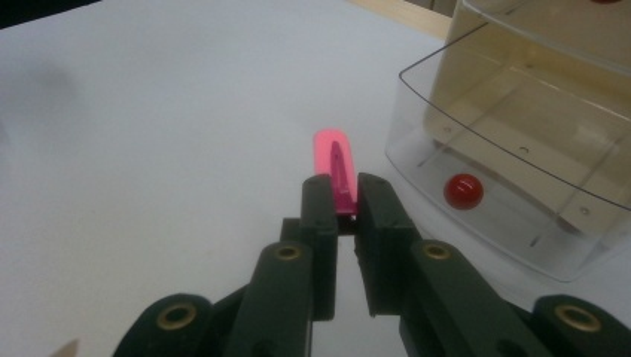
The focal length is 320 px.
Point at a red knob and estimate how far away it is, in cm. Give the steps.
Position in the image: (463, 192)
Edges: (444, 191), (482, 191)
Span in pixels = 482 - 444 = 38 px
True span ≈ 1.7 cm
Depth = focal length · true span / span in pixels = 320 · 1.7 / 38 = 14.3 cm
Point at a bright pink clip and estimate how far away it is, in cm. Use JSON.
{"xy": [334, 158], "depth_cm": 12.9}
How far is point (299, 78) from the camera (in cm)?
30.8
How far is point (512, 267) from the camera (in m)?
0.19
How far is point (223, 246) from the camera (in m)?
0.20
